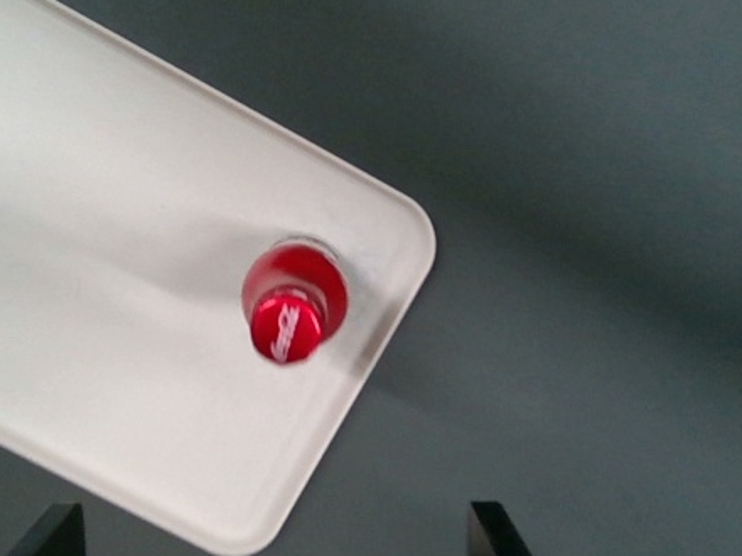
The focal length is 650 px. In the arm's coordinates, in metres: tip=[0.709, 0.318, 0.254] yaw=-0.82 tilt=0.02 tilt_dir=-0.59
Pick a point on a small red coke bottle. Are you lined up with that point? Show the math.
Small red coke bottle: pixel (295, 287)
Spot straight below the gripper: (290, 323)
Gap right in the picture: about 0.006 m
Gap up in the picture: about 0.042 m
Picture right, in the arm's axes = (cos(yaw), sin(yaw)) = (cos(-0.82), sin(-0.82)) = (0.682, -0.731)
Picture up, in the arm's axes = (-sin(yaw), cos(yaw)) = (0.731, 0.682)
Move = gap right * picture right + gap up * picture up = 0.006 * (0.682, -0.731) + 0.042 * (0.731, 0.682) = (0.035, 0.024) m
New position = tip + move = (0.709, 0.318) + (0.035, 0.024) = (0.744, 0.342) m
Length of the move = sqrt(0.035^2 + 0.024^2) = 0.042 m
Lined up (within 0.02 m)? 0.042 >= 0.02, so no
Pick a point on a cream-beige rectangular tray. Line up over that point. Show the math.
Cream-beige rectangular tray: pixel (19, 223)
Spot straight below the gripper: (290, 323)
Gap right in the picture: about -0.169 m
Gap up in the picture: about 0.068 m
Picture right, in the arm's axes = (cos(yaw), sin(yaw)) = (cos(-0.82), sin(-0.82)) = (0.682, -0.731)
Picture up, in the arm's axes = (-sin(yaw), cos(yaw)) = (0.731, 0.682)
Move = gap right * picture right + gap up * picture up = -0.169 * (0.682, -0.731) + 0.068 * (0.731, 0.682) = (-0.066, 0.170) m
New position = tip + move = (0.709, 0.318) + (-0.066, 0.170) = (0.643, 0.488) m
Length of the move = sqrt((-0.066)^2 + 0.170^2) = 0.182 m
Lined up to begin with (within 0.02 m)? 0.182 >= 0.02, so no
